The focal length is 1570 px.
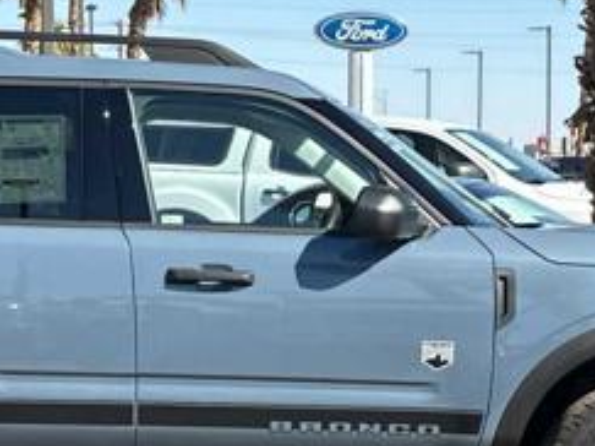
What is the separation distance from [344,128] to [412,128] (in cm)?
788

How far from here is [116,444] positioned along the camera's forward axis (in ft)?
17.8

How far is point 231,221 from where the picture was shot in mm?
5552

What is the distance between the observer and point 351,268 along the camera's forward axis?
5453mm

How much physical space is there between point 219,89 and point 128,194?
1.70 ft

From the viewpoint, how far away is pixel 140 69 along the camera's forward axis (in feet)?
18.7

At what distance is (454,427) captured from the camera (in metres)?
5.50

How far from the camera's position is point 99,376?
5387mm

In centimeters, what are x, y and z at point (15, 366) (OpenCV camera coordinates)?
(-98, 50, 537)

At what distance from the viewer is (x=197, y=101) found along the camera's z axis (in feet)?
18.6

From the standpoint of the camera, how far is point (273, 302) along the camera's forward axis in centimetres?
540

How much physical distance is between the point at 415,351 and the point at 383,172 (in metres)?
0.65

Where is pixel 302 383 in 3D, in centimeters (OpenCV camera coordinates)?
(2, 56, 543)

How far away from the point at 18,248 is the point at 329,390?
119 centimetres

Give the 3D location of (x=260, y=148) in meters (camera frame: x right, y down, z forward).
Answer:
(-0.13, -0.27, 5.67)

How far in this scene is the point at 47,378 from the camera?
5.38 metres
